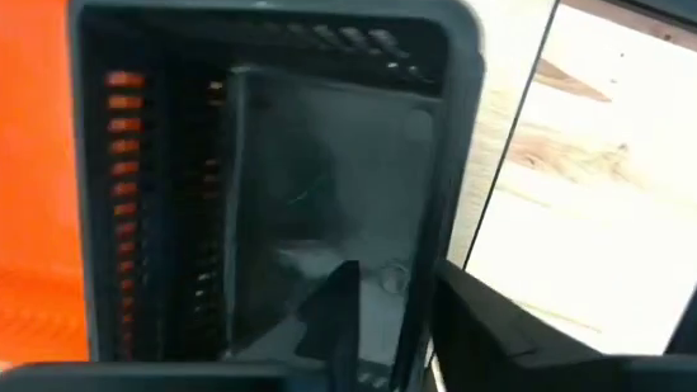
**Would you say the orange basket at pixel 10,41 is less than 600 mm from the gripper's fingertips?
(A) Yes
(B) No**
A

